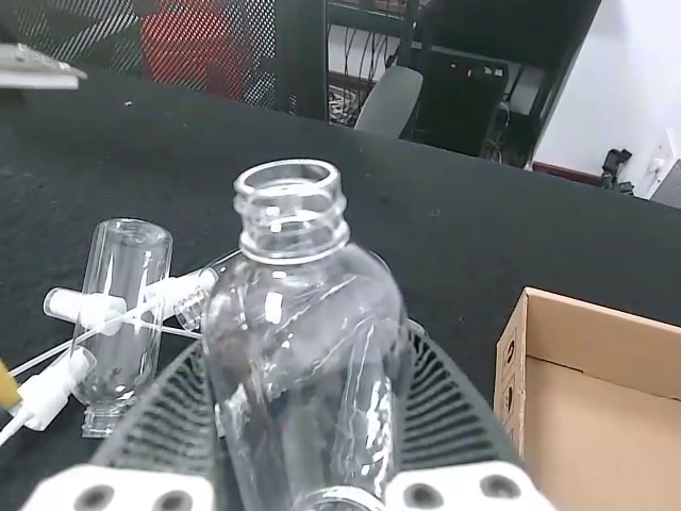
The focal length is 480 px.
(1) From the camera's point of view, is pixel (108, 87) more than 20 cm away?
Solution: Yep.
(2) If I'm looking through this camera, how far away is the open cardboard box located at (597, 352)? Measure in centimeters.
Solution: 27.2 cm.
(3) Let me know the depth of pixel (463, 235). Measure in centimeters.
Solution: 35.3 cm.
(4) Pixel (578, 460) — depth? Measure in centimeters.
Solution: 24.4 cm.
